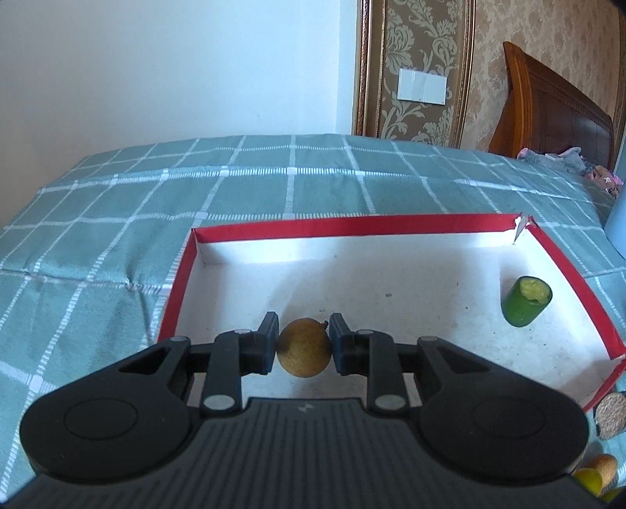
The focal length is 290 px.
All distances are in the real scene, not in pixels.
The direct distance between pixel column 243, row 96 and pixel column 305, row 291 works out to 63.0 centimeters.
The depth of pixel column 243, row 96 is 65.6 centimeters.
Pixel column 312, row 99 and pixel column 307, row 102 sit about 1.5 centimeters from each other.
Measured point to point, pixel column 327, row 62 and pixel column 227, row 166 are 49.7 centimeters apart.
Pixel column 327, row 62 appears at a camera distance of 65.5 centimeters.
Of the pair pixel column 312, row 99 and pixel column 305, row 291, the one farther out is pixel column 312, row 99.
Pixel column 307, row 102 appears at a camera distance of 70.9 centimeters.
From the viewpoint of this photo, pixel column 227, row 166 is 37.4 centimeters away.
